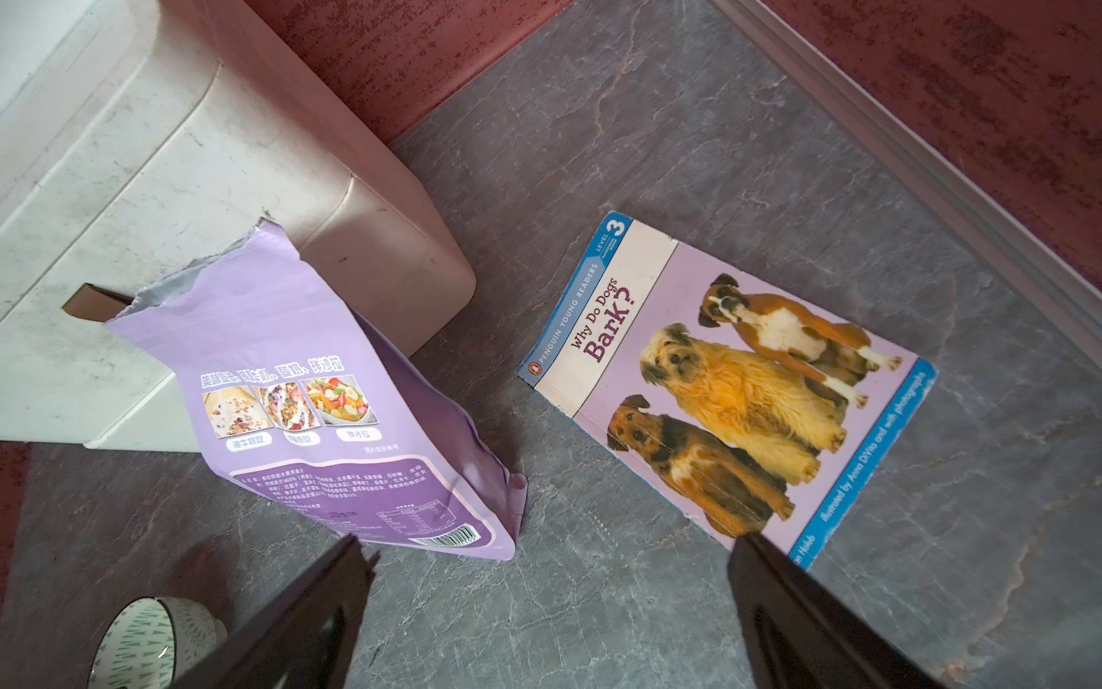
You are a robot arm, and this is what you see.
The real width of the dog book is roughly 0.15 m.
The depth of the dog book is 0.26 m.
